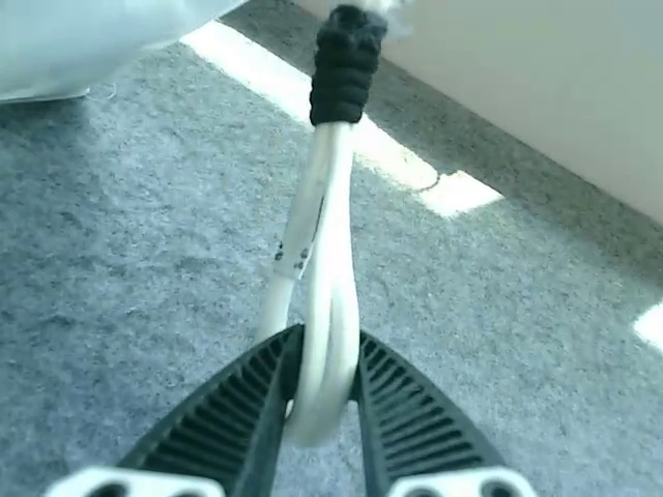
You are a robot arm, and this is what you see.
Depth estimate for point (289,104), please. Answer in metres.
0.335 m
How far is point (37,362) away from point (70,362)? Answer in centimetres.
1.1 cm
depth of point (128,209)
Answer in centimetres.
22.9 cm
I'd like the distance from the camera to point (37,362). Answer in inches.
6.8 in
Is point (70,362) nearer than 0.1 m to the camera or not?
no
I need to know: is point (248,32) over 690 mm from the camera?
no
